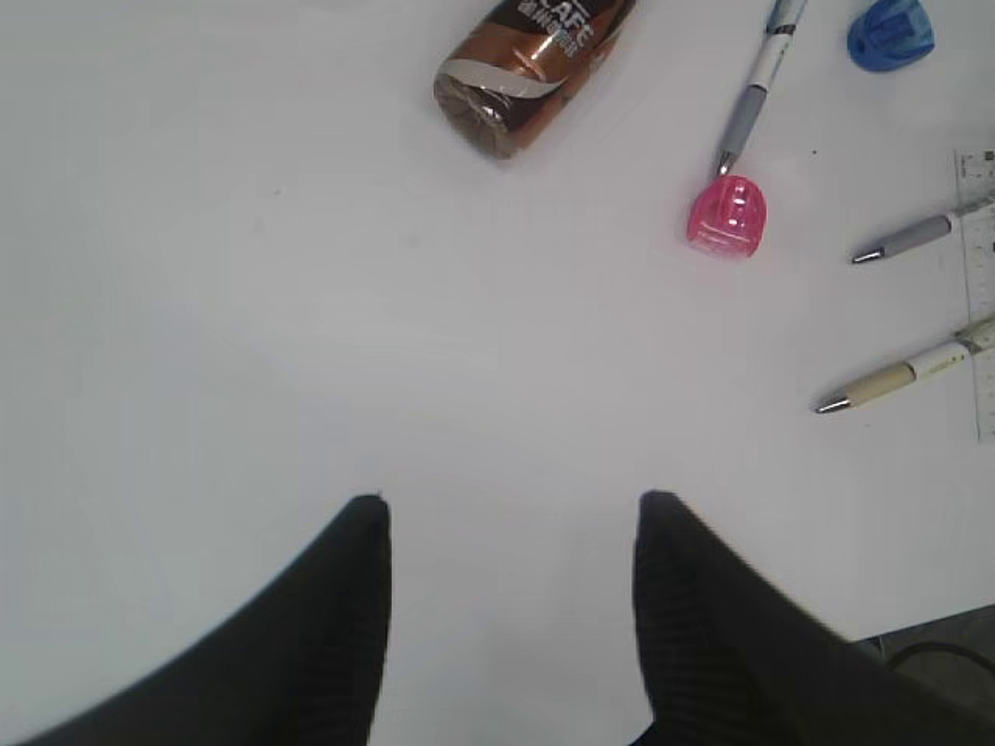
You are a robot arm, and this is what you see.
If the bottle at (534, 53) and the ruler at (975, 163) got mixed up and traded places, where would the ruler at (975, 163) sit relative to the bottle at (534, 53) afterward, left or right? Left
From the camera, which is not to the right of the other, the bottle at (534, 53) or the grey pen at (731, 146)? The bottle
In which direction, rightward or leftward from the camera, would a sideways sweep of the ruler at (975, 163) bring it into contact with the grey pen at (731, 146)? Leftward
